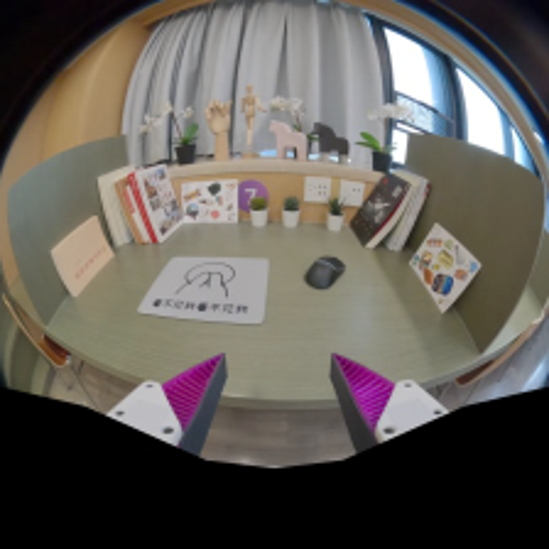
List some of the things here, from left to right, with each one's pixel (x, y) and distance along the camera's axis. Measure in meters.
book: [118, 229], 0.565 m
book: [123, 194], 0.497 m
book: [162, 214], 0.601 m
white orchid plant: [189, 133], 0.628 m
book: [204, 202], 0.686 m
wooden hand model: [216, 113], 0.563 m
white mouse pad: [226, 290], 0.424 m
wooden mannequin figure: [251, 104], 0.625 m
small potted plant: [258, 207], 0.666 m
pink horse figurine: [285, 136], 0.631 m
small potted plant: [290, 209], 0.671 m
black computer mouse: [324, 270], 0.435 m
black horse figurine: [327, 140], 0.624 m
small potted plant: [334, 219], 0.644 m
book: [381, 212], 0.558 m
white orchid plant: [388, 111], 0.478 m
book: [395, 238], 0.561 m
book: [442, 263], 0.404 m

